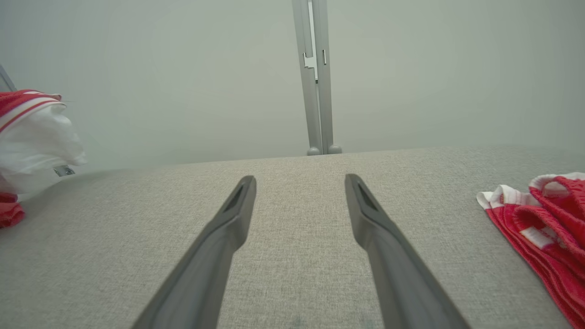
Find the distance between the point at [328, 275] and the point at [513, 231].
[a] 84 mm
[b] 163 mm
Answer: [b]
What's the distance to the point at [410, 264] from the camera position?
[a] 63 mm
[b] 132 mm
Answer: [a]
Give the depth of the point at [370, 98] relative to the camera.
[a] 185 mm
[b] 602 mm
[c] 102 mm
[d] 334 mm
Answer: [b]
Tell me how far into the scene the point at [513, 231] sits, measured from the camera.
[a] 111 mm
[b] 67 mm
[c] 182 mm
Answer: [c]
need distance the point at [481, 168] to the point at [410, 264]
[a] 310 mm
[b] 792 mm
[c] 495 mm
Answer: [a]
